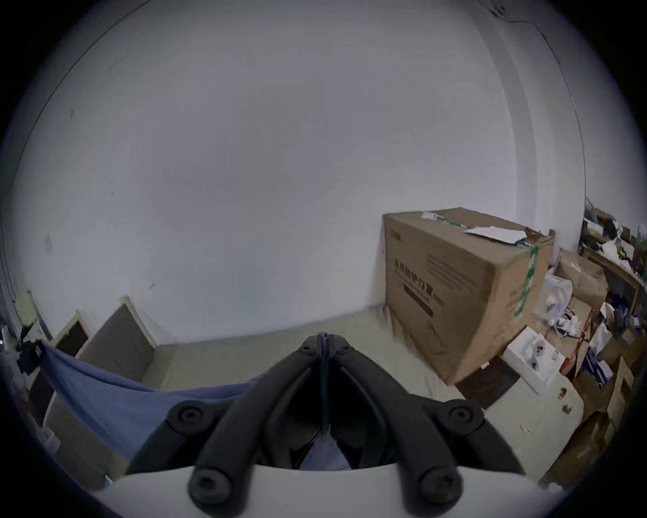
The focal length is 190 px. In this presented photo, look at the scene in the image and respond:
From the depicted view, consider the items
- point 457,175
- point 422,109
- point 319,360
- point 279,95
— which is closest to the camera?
point 319,360

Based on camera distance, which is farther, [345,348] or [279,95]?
[279,95]

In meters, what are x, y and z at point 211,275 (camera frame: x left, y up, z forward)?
(0.529, -0.076, 0.802)

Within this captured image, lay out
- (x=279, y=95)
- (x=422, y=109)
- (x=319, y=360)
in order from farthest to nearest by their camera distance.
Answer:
1. (x=422, y=109)
2. (x=279, y=95)
3. (x=319, y=360)

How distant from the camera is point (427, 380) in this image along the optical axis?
0.55 metres

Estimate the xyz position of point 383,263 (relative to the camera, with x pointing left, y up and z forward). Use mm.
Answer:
(-309, -19, 955)

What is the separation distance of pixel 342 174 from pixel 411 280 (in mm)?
529

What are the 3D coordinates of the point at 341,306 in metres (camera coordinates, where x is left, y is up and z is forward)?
(-0.097, -0.247, 0.997)

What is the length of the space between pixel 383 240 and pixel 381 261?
11.2cm

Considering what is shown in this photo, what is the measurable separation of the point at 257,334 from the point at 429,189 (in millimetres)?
1172

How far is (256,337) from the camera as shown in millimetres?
908

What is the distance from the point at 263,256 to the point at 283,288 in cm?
18.4

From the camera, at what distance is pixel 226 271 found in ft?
2.66

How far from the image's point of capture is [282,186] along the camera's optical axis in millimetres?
734

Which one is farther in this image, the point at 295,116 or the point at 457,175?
the point at 457,175

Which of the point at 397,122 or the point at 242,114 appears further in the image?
the point at 397,122

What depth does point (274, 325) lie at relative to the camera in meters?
0.96

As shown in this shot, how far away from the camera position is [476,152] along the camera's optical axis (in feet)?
2.57

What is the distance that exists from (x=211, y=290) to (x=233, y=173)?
553 millimetres

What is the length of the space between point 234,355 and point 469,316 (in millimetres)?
977

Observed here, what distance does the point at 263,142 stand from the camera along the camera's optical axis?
0.65 meters

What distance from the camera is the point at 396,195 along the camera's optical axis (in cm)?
83.4

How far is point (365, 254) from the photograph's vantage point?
91.8 centimetres
